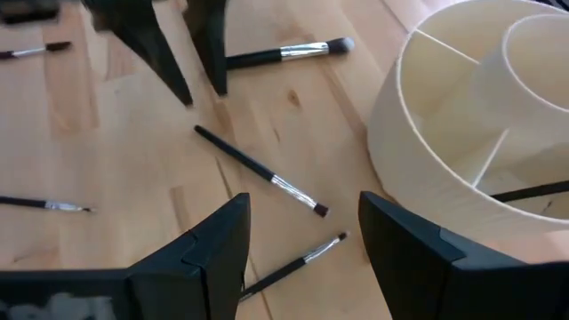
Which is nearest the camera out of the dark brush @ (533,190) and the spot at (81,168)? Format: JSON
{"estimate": "dark brush @ (533,190)"}
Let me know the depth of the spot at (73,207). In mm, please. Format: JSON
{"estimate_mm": 230}
